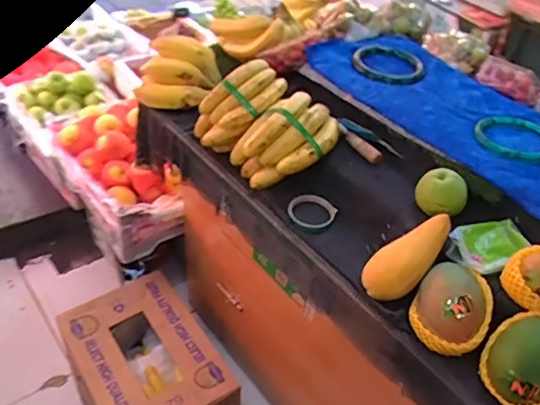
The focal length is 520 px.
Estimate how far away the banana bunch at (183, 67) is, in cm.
118.4
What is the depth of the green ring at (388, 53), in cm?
114.4
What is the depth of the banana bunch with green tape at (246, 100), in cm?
106.8
